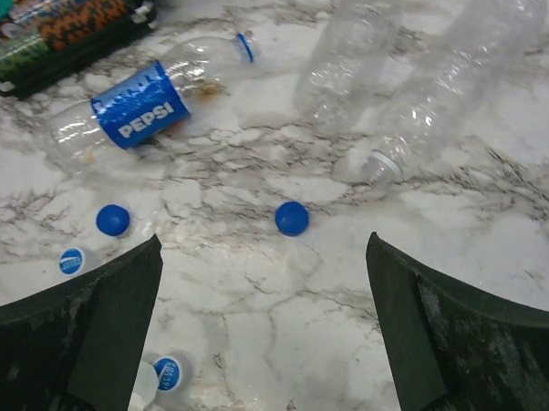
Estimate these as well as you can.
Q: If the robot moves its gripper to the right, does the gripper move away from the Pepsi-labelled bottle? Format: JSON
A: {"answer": true}
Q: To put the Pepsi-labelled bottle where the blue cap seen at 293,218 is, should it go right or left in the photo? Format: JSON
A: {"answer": "right"}
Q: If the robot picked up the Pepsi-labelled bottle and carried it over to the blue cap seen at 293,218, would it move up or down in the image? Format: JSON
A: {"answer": "down"}
